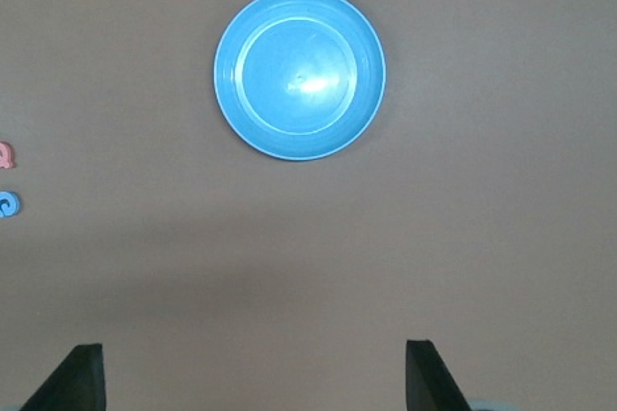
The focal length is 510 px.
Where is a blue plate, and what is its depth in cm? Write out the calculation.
Location: (299, 57)
Opposite edges: (214, 73), (385, 73)
Size in the image = 385 - 214 = 171 px
True size ≈ 19.7 cm
Distance = focal length · true size / size in the image = 510 · 19.7 / 171 = 58.8 cm
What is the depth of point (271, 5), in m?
0.590
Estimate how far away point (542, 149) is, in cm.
60.6
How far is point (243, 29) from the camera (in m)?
0.594
